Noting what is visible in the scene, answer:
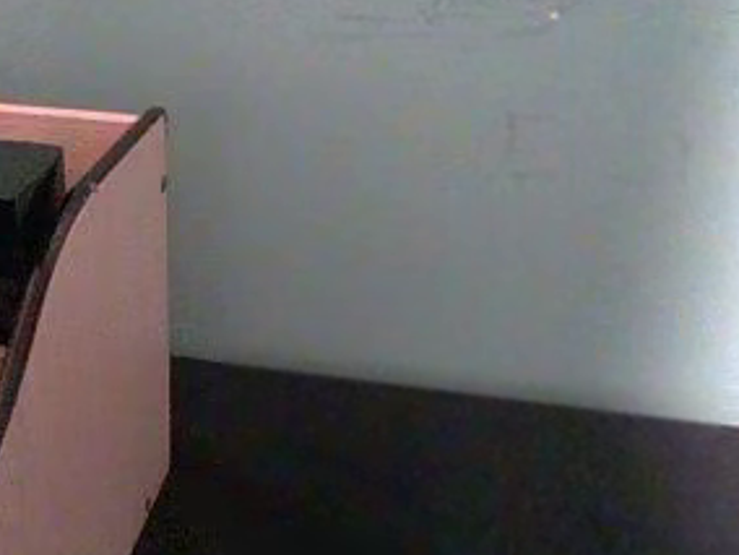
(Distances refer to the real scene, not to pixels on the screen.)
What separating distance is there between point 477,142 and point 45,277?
21.7 cm

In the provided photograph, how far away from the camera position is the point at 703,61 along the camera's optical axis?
0.389 metres

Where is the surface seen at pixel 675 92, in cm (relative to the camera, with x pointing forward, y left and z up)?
(39.5, -10.9, 6.7)

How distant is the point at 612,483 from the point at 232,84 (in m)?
0.209

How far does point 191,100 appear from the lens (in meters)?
0.410

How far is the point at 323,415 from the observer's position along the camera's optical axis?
0.415 metres

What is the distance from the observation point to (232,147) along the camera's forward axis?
1.368 feet

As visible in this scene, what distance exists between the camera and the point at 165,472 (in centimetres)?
36.6

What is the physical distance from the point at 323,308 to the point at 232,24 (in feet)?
0.413

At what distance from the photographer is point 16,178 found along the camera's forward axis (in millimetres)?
236

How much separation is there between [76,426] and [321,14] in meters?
0.198

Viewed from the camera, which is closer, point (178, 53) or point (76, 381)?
point (76, 381)

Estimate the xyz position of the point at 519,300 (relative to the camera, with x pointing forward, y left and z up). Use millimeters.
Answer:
(436, -60, -10)

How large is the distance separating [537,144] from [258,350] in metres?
0.149

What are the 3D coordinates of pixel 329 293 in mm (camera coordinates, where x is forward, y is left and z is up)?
(442, 18, -7)

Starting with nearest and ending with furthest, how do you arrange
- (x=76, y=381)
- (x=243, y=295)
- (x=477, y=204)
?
(x=76, y=381)
(x=477, y=204)
(x=243, y=295)

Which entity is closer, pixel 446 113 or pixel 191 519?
pixel 191 519

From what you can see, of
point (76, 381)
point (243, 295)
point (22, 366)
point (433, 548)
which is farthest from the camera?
point (243, 295)

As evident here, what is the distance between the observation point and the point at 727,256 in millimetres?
420

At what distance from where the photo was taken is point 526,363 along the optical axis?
448mm

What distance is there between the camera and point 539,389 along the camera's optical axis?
17.79 inches

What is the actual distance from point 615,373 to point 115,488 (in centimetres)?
22.8

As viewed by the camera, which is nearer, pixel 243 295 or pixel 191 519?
pixel 191 519
